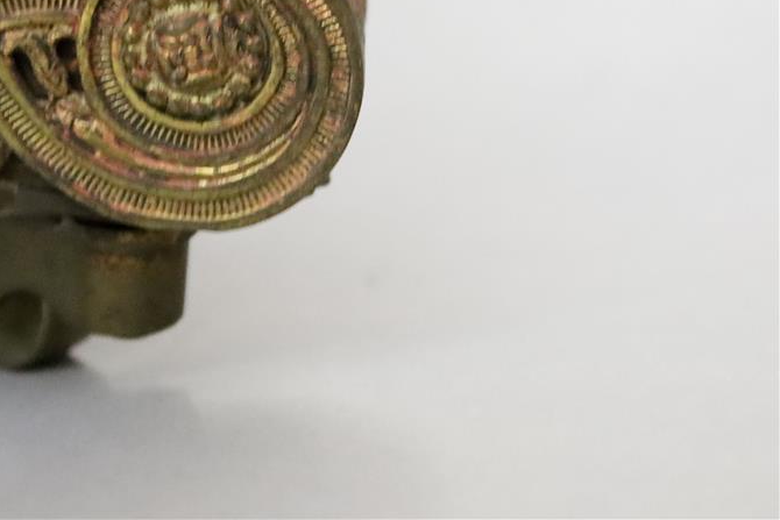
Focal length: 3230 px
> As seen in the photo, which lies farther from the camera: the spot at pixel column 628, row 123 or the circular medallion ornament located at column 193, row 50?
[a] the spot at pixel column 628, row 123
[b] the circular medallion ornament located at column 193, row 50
[a]
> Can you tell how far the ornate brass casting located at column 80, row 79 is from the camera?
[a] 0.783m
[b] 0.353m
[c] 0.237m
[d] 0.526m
[d]
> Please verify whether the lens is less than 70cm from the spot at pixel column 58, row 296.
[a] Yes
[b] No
[a]
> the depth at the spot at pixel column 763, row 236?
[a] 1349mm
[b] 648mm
[b]
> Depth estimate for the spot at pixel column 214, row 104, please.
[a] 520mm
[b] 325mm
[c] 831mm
[a]
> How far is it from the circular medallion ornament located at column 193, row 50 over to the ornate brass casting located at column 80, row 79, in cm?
2.2cm
